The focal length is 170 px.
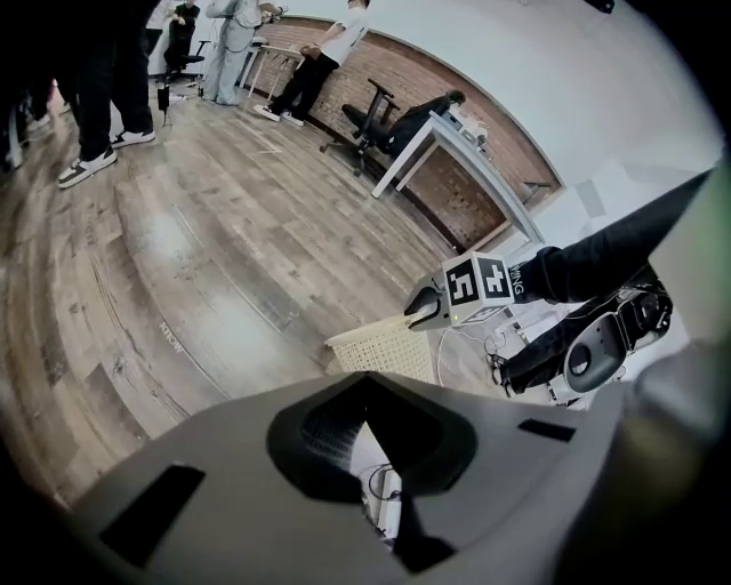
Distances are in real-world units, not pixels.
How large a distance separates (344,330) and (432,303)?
30.9 centimetres

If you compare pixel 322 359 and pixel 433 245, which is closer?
pixel 322 359

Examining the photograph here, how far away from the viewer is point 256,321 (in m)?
0.40

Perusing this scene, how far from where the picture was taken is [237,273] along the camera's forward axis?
419 mm

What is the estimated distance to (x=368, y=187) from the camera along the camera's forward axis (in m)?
1.34

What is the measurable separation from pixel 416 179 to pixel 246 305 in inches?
79.72

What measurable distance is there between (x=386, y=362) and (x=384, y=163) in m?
2.10

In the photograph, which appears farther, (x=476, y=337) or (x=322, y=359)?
(x=476, y=337)

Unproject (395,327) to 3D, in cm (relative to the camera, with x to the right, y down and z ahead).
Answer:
(6.0, 8.0, 34.1)

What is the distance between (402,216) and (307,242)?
1060 mm

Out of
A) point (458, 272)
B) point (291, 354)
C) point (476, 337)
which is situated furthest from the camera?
point (476, 337)

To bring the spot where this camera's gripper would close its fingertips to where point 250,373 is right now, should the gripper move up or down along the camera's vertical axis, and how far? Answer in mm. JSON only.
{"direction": "down", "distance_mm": 142}

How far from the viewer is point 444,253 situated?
5.224 feet

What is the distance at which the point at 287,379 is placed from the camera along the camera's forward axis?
36.9 centimetres

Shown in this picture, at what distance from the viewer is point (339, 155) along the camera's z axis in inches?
56.79

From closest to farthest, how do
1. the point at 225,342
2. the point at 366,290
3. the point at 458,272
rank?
the point at 458,272 < the point at 225,342 < the point at 366,290

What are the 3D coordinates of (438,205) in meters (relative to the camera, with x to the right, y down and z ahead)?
(0.817, -0.943, 1.766)

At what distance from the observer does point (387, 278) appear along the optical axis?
0.82m

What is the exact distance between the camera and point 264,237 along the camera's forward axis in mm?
531

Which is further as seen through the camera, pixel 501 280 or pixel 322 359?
pixel 322 359

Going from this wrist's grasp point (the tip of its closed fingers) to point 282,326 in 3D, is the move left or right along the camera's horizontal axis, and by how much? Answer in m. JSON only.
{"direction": "left", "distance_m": 0.232}

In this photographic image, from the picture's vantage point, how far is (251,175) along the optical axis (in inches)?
25.19

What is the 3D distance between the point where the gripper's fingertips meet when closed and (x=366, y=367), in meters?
0.26

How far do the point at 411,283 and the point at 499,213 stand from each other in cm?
156.8

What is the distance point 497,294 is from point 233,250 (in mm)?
632

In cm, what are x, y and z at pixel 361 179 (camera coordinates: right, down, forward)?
(-3.9, -94.6, 136.3)

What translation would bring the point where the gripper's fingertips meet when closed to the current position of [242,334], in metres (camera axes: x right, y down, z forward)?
(-0.307, 0.059, 0.250)
